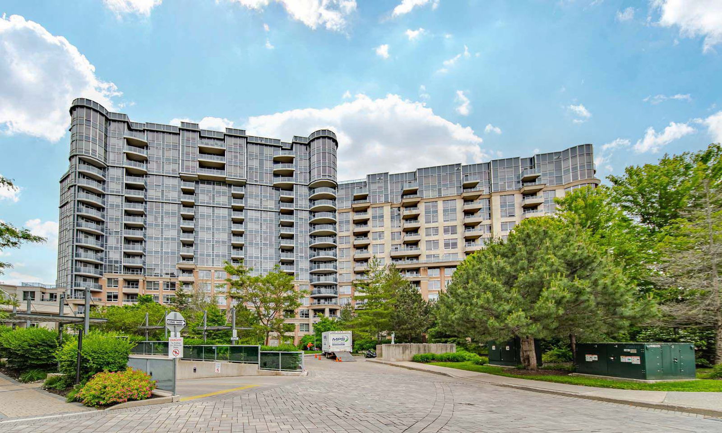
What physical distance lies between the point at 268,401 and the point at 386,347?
30.2 metres

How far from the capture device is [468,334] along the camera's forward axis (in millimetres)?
24500

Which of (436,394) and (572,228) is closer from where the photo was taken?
(436,394)

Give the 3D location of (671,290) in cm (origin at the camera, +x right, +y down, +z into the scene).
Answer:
(1786, 425, 2638)

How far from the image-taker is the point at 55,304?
6750 cm

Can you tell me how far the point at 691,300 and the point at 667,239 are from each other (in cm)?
468

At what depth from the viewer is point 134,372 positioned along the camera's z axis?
15.3 meters

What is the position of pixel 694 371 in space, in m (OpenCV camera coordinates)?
(14.51, 6.76, 19.92)

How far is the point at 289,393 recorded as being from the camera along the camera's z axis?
18.0 metres

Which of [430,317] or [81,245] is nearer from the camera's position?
[430,317]

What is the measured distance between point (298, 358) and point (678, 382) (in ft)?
64.0

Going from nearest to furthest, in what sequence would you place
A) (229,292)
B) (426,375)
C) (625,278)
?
(625,278) → (426,375) → (229,292)

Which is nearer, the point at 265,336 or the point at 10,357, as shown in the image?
the point at 10,357

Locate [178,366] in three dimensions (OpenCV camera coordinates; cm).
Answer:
(-979, 803, 2450)

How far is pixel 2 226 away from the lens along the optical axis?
22781 millimetres

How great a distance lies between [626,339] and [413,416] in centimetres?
2198

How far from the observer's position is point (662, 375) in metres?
19.3

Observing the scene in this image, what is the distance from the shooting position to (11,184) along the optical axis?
2289 cm

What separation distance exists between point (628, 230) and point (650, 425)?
2586 centimetres

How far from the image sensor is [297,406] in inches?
572

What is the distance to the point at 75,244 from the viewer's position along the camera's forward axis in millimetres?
73000

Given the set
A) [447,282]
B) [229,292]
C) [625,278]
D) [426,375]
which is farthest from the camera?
[447,282]

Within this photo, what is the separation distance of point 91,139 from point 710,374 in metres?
85.0
